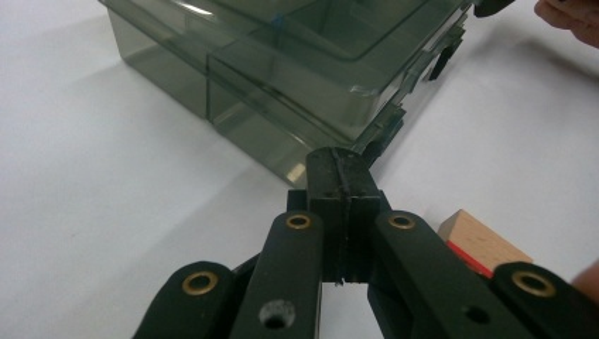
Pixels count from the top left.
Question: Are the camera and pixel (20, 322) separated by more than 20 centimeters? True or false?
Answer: false

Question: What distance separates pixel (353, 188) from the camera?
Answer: 8.0 centimeters

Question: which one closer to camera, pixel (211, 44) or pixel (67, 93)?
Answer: pixel (211, 44)

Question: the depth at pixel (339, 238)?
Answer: 7.9 centimeters

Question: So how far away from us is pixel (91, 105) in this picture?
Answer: 13.9 centimeters

